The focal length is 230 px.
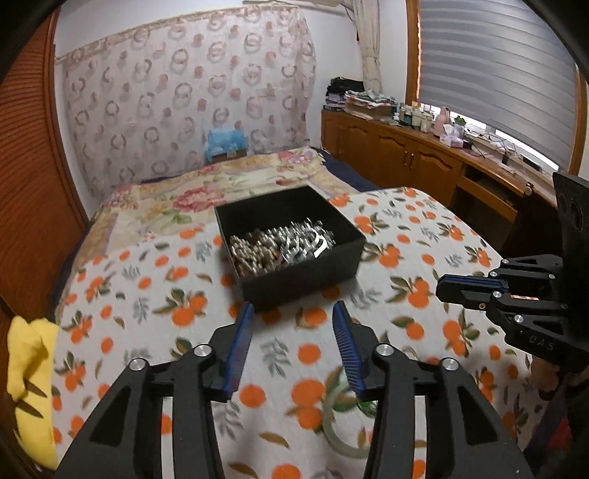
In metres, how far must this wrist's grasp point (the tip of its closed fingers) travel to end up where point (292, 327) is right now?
0.084

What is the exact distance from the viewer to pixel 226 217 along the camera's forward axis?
268 mm

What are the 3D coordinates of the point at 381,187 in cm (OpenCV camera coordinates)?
(69.6, -50.4, 166.2)

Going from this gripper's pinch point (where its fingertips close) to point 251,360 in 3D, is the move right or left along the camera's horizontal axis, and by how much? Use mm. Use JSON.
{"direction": "left", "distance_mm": 37}

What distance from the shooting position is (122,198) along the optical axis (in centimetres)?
97.9

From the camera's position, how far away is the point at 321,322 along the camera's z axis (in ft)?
0.688

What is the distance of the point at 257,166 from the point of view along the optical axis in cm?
126.4

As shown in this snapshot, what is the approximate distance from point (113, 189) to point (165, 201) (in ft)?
3.860

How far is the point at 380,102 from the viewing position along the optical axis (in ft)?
4.546

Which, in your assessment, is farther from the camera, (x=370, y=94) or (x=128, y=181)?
(x=128, y=181)

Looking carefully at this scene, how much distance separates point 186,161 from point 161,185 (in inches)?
30.98

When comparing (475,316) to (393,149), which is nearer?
(475,316)

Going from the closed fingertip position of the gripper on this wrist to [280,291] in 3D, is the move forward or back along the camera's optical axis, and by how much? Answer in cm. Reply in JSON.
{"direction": "forward", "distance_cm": 7.5}

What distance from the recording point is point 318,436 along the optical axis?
0.129m

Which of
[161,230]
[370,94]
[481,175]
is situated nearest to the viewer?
[161,230]

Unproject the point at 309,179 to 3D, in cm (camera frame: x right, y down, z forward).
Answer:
(7.9, -37.0, 113.3)

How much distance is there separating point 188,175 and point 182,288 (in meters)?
1.189

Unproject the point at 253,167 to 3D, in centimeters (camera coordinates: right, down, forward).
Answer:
(-23.9, -49.1, 125.5)

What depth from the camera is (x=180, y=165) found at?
5.783 ft

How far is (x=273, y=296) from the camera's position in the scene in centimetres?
20.6

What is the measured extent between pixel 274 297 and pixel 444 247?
26.7 centimetres

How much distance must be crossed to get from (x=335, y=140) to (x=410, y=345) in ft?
7.165

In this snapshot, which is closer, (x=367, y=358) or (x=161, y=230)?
(x=367, y=358)

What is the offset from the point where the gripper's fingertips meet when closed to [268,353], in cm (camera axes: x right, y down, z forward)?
(-2.2, 5.6, 5.5)

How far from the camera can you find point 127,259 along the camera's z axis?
26.8cm

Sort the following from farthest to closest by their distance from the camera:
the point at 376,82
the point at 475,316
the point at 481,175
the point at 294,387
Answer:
the point at 376,82 > the point at 481,175 > the point at 475,316 > the point at 294,387

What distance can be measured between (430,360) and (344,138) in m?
2.081
